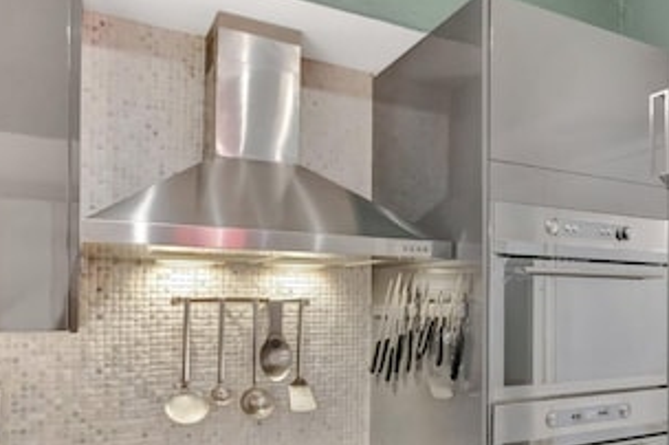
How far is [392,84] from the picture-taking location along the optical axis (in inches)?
78.9

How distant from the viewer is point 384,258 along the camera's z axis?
5.43 feet

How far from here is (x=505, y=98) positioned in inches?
60.2

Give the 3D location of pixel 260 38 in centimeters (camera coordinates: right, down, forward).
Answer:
(-17, -45, 178)

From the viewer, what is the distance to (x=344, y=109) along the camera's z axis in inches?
82.6

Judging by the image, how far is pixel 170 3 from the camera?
179 cm

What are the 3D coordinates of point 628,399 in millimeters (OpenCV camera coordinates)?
(793, 475, 1553)

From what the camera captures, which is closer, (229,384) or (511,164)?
(511,164)

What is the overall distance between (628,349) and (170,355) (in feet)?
4.07

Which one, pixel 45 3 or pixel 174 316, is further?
pixel 174 316

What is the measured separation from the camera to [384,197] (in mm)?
2016

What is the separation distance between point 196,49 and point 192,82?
0.31 feet

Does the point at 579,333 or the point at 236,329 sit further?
the point at 236,329

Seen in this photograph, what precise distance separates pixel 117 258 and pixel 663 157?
59.1 inches

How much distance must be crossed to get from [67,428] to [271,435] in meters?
0.51

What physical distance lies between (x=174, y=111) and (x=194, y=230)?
2.06 ft

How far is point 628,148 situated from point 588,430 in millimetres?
775

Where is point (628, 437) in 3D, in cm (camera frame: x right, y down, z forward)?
(79, 58, 154)

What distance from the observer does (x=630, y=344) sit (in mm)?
1575

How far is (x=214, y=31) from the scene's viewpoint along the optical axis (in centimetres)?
181

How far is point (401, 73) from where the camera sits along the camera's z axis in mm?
1956
